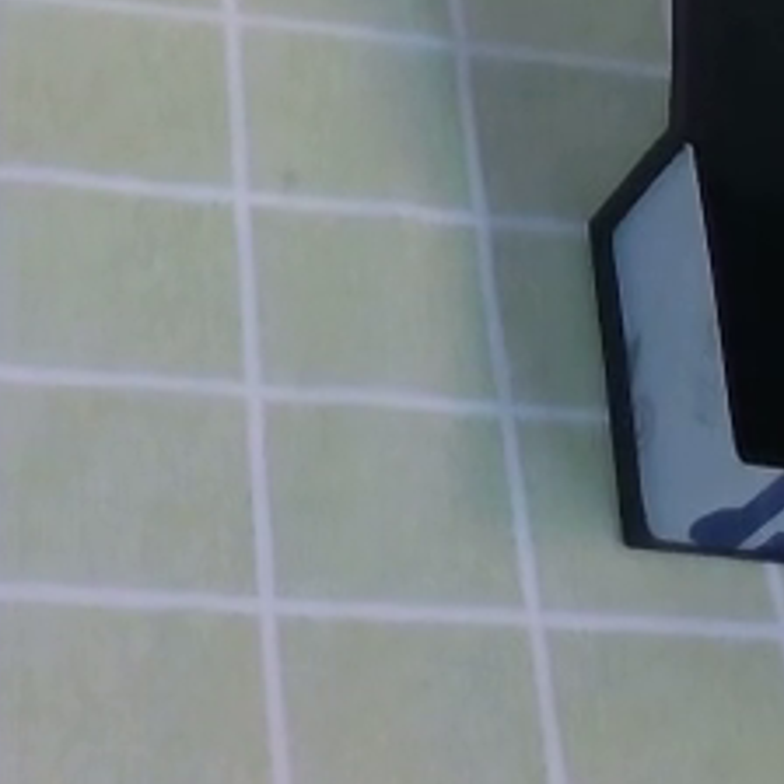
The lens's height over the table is 12.7 in.
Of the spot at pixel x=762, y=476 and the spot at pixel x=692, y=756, the spot at pixel x=762, y=476 is higher.
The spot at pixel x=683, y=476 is 0.7 in above the table.
